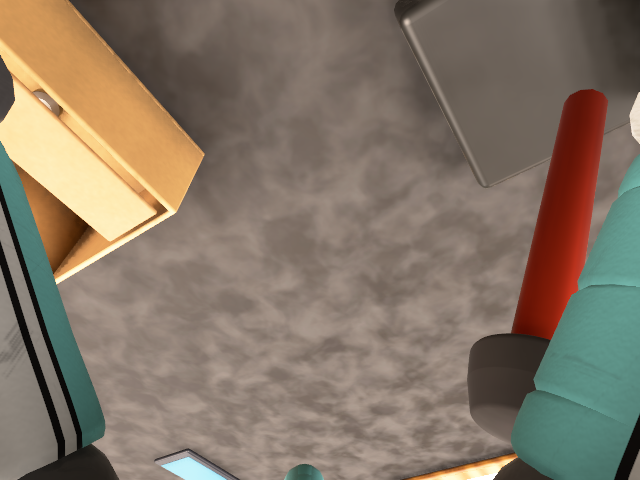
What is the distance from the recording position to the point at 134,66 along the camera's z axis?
1.192 feet

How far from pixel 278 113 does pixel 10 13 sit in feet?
0.633

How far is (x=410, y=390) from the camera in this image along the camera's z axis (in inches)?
25.17

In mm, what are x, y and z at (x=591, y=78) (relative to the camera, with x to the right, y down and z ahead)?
(189, -112, 309)

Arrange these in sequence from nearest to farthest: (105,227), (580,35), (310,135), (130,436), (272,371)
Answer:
(580,35)
(105,227)
(310,135)
(272,371)
(130,436)

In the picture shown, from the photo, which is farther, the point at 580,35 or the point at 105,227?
the point at 105,227

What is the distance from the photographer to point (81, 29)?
0.331 m

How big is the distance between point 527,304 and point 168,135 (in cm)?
30.8

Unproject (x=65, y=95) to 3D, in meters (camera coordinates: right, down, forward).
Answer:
(-0.165, -0.094, 0.289)

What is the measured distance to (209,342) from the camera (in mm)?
585

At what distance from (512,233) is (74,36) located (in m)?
0.424

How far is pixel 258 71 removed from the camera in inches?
14.28

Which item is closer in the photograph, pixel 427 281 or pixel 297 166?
pixel 297 166

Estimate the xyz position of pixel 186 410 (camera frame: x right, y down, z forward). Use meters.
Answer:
(-0.208, 0.265, 0.692)

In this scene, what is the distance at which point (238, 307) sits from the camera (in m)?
0.541

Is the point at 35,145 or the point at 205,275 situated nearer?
the point at 35,145

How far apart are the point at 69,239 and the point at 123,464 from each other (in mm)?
575

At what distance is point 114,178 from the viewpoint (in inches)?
12.21

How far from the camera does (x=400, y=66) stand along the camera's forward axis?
357mm

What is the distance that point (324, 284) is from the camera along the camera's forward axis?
0.512 meters

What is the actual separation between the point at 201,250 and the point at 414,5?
319 mm

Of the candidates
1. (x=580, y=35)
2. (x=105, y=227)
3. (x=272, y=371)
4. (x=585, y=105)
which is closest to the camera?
(x=585, y=105)

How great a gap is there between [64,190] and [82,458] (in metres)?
0.324
